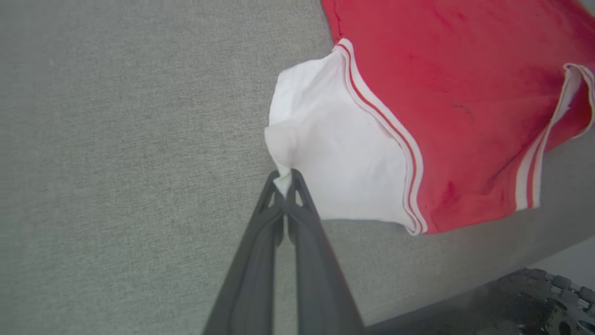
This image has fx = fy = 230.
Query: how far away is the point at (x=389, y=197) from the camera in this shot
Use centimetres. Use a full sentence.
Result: The estimated depth of the point at (x=389, y=197) from the camera is 16.6 cm.
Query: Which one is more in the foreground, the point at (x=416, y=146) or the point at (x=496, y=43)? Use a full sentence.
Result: From the camera's viewpoint, the closer of the point at (x=416, y=146) and the point at (x=496, y=43) is the point at (x=416, y=146).
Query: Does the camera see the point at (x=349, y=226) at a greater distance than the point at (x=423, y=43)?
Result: no
